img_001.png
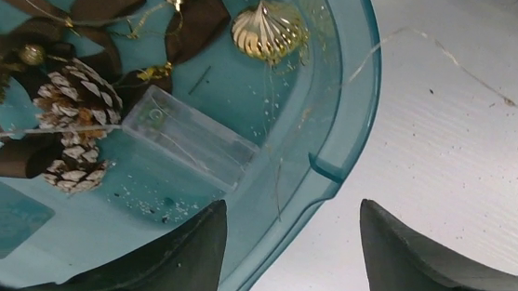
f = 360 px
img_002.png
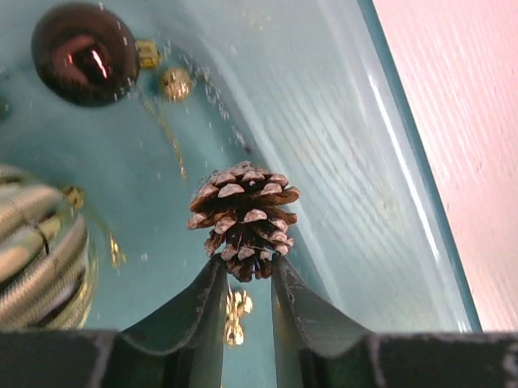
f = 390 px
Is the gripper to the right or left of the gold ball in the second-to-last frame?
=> Right
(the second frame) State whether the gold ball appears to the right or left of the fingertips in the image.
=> Left
